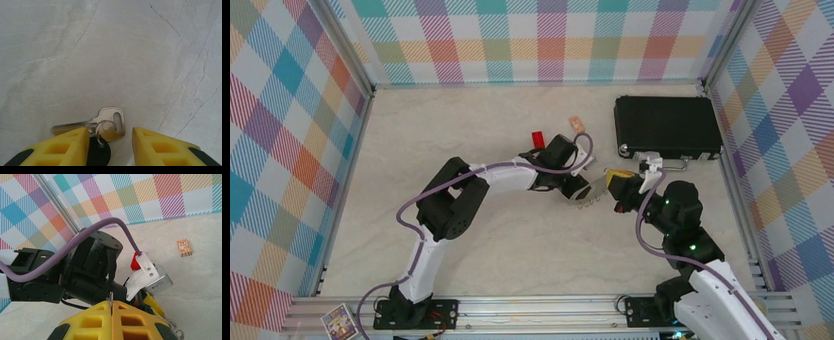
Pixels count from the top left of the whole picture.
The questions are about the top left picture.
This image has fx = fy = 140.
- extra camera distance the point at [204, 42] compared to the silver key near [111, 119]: 46 mm
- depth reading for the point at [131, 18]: 128 mm
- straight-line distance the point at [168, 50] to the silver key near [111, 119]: 87 mm
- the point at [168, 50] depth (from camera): 134 mm
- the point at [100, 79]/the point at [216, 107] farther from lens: the point at [216, 107]
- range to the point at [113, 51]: 116 mm
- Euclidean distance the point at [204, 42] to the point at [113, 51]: 110 mm
